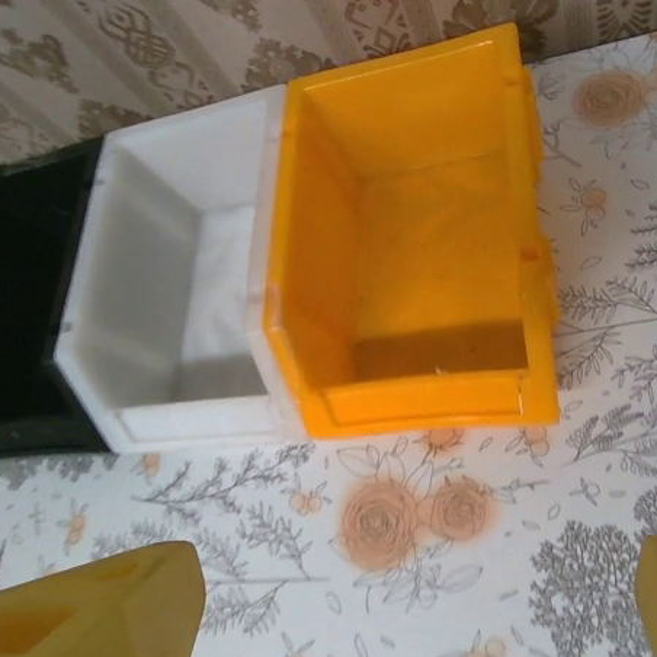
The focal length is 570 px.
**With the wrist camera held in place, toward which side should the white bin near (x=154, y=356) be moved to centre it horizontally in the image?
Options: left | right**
right

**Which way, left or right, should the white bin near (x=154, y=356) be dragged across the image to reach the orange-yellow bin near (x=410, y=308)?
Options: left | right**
right

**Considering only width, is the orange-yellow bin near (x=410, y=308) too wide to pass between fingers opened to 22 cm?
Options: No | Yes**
No

